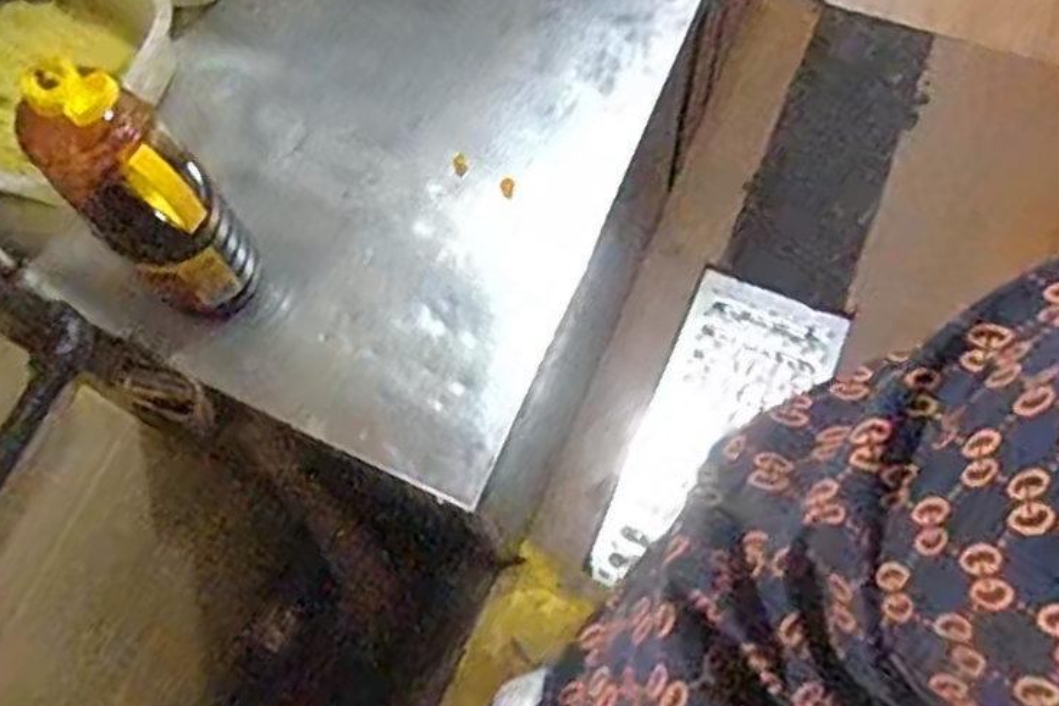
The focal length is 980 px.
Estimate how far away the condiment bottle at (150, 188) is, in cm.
78.9
